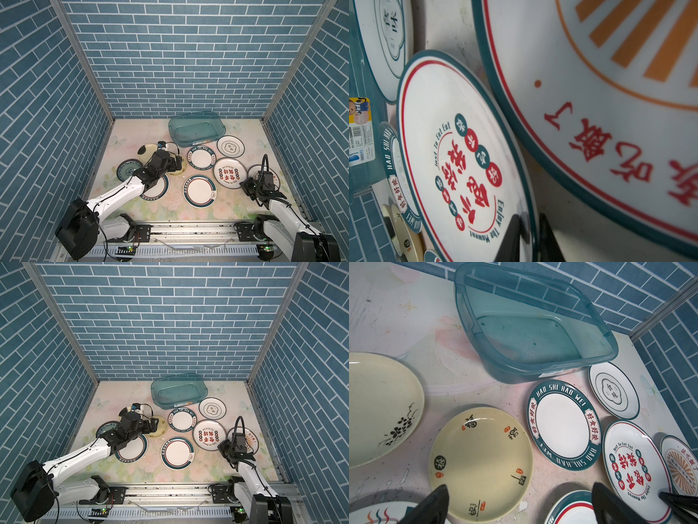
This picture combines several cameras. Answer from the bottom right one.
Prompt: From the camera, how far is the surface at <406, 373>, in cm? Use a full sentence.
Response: The distance between the lens and the surface at <406, 373> is 22.4 cm.

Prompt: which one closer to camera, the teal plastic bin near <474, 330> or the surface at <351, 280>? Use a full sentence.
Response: Of the surface at <351, 280> and the teal plastic bin near <474, 330>, the one nearer the lens is the teal plastic bin near <474, 330>.

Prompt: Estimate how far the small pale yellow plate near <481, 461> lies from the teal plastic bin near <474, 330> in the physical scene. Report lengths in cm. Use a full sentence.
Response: The estimated distance from the small pale yellow plate near <481, 461> to the teal plastic bin near <474, 330> is 18.5 cm.

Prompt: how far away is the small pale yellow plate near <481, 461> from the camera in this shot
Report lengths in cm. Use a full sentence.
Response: The camera depth at the small pale yellow plate near <481, 461> is 22.0 cm.

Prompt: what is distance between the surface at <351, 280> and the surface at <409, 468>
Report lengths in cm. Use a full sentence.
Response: The surface at <351, 280> and the surface at <409, 468> are 34.3 cm apart.

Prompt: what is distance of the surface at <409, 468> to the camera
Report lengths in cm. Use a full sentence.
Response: From where the picture was taken, the surface at <409, 468> is about 18.5 cm away.

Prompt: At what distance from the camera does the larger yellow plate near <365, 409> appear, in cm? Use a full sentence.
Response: The range from the camera to the larger yellow plate near <365, 409> is 19.4 cm.

